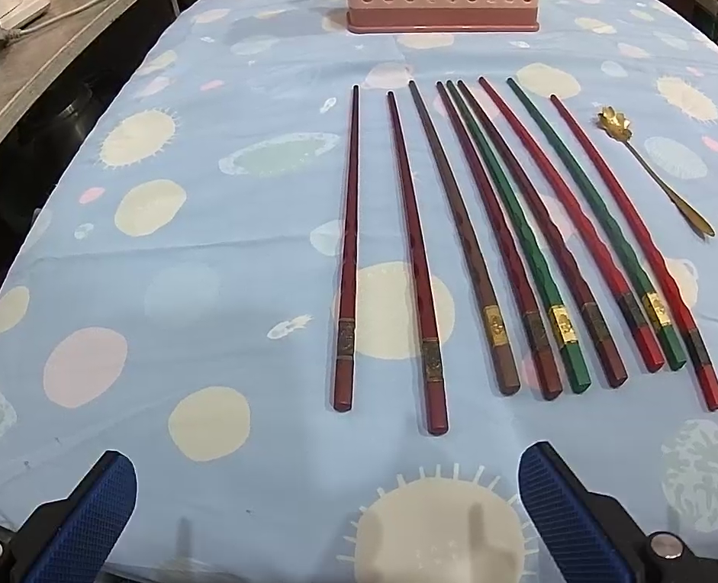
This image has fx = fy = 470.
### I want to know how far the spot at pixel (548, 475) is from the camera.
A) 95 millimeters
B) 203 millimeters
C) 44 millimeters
A)

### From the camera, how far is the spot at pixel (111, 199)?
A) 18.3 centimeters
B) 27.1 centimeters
B)

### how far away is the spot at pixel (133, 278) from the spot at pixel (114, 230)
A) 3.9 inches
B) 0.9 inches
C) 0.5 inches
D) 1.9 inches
D)

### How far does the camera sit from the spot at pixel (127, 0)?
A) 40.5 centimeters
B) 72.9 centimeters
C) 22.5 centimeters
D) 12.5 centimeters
A)

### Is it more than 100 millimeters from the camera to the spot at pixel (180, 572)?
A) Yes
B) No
A)

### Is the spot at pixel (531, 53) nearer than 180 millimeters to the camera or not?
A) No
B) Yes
A)

